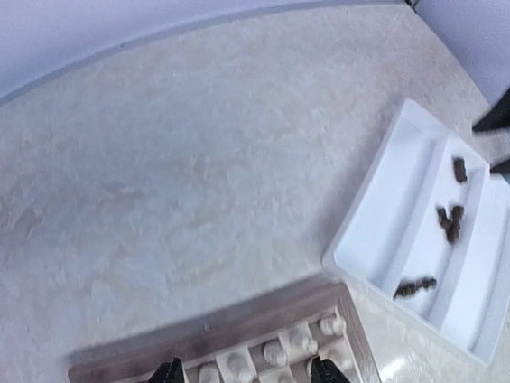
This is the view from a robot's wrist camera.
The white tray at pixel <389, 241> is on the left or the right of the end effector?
right
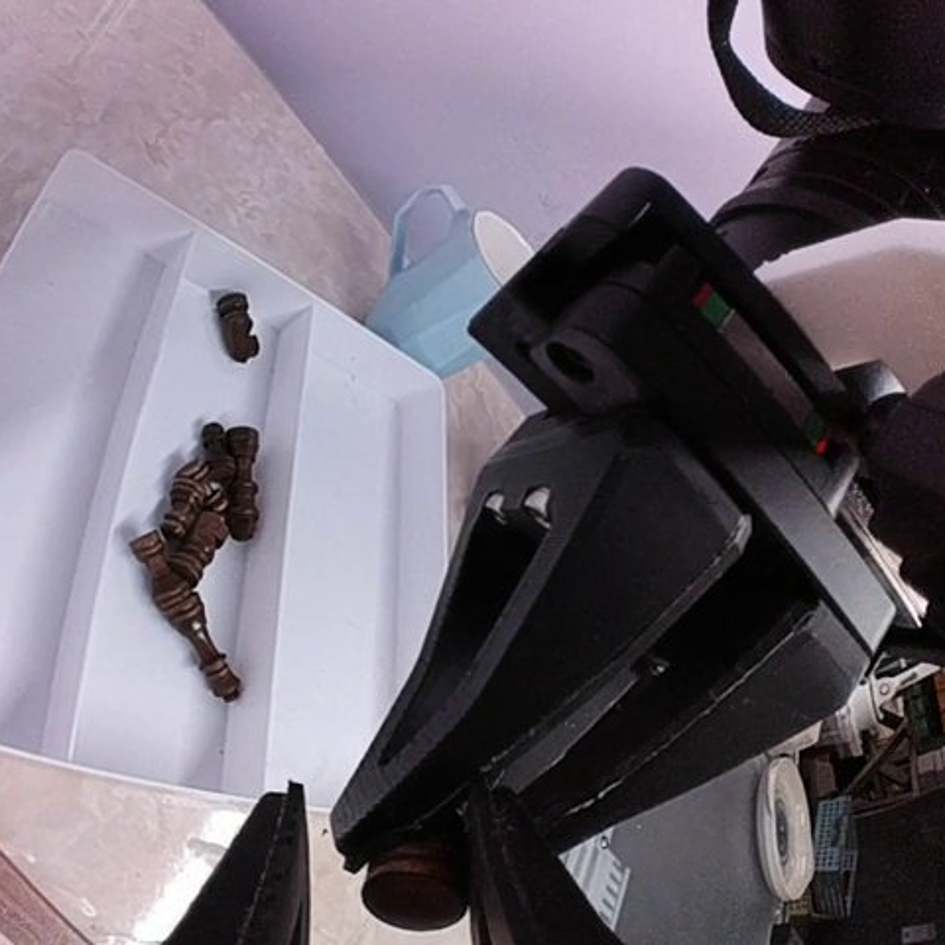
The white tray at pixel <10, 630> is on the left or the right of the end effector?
left
